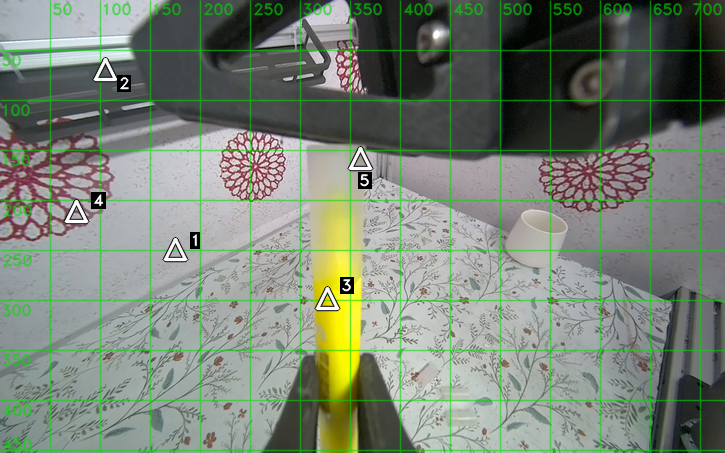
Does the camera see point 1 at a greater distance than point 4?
yes
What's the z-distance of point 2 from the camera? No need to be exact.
38 cm
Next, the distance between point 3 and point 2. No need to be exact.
52 cm
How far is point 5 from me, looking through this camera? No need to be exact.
7 cm
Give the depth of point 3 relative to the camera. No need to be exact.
8 cm
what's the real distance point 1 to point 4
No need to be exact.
18 cm
